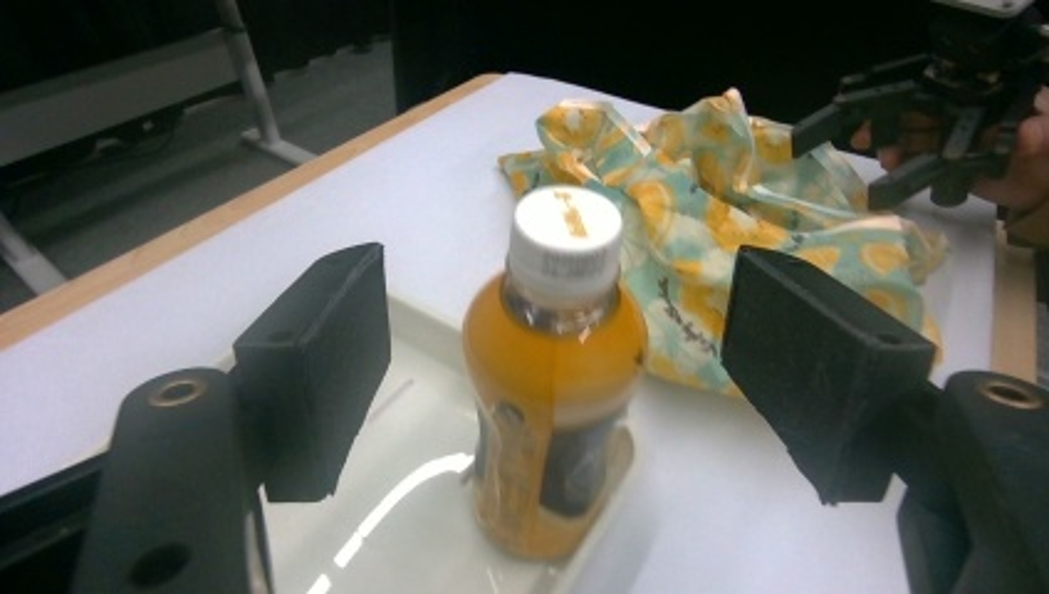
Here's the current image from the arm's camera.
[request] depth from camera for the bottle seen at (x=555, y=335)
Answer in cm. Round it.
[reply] Looks like 16 cm.
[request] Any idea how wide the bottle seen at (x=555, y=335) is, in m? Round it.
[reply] Best guess: 0.05 m.
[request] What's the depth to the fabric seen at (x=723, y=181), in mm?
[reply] Looks like 421 mm.
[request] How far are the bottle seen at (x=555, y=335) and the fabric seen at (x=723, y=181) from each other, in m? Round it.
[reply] It's about 0.32 m.
